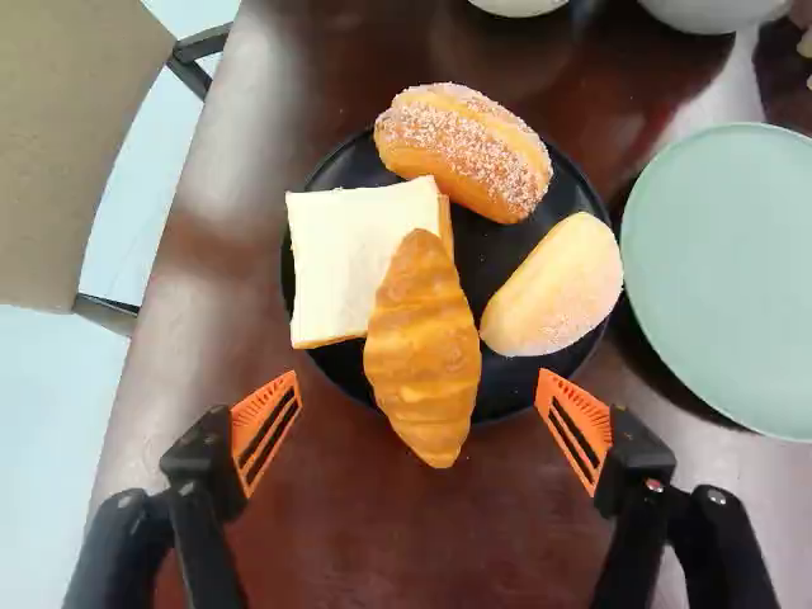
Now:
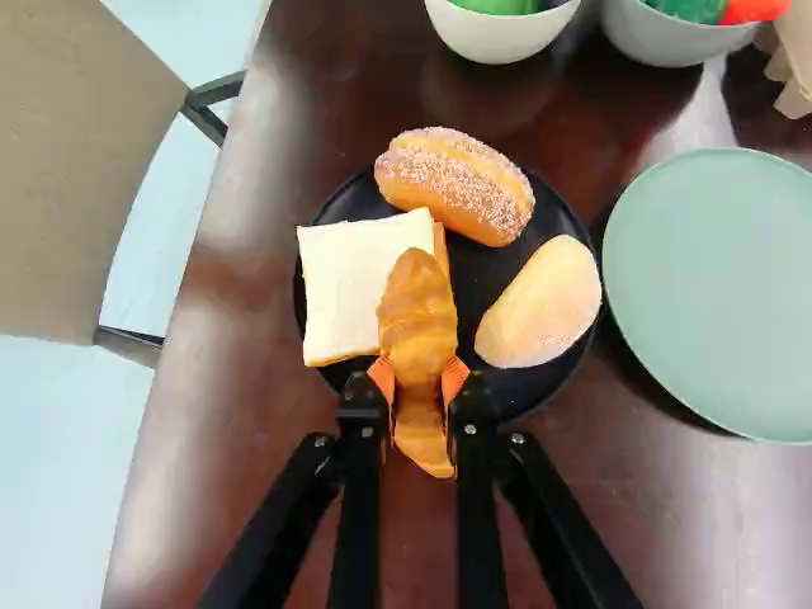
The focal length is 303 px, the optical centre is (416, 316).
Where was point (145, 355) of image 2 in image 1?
[125, 325]
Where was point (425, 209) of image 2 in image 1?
[430, 178]
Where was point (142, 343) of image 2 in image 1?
[122, 312]
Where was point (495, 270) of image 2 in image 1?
[504, 249]
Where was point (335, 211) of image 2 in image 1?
[330, 176]
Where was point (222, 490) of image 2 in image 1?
hidden
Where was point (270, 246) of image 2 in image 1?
[257, 212]
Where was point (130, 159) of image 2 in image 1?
[108, 114]
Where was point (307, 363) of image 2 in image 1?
[295, 344]
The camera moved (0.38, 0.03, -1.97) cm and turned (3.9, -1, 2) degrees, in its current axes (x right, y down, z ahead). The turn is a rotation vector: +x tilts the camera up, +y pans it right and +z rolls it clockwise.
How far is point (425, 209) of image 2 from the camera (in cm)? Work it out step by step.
Match in image 1: (430, 178)
Lens distortion: small
Corrected for the turn = (430, 178) rotated by (-3.9, 1, -2) degrees = (430, 202)
Disparity in y = 202 - 209 = -7 px, too small to triangulate
Depth ~ 24.6 cm
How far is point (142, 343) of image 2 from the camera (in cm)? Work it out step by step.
Match in image 1: (122, 312)
Lens distortion: small
Corrected for the turn = (122, 312) rotated by (-3.9, 1, -2) degrees = (132, 343)
Disparity in x = 132 - 142 = -10 px
Pixels from centre = 132 - 416 = -284 px
Depth = (focal length * move right - pixels from centre * move ahead) / disparity = (303 * 0.38 - (-284) * (-1.97)) / (-10) = (115.14 - 559.48) / (-10) = -444.34 / (-10) = 44.4 cm
